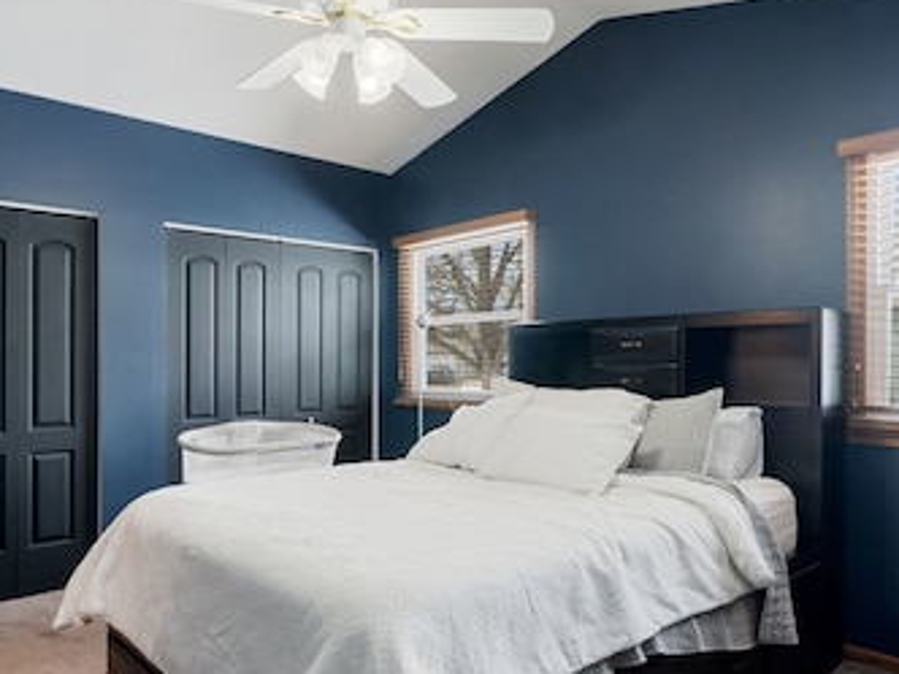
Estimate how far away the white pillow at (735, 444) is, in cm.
285.0
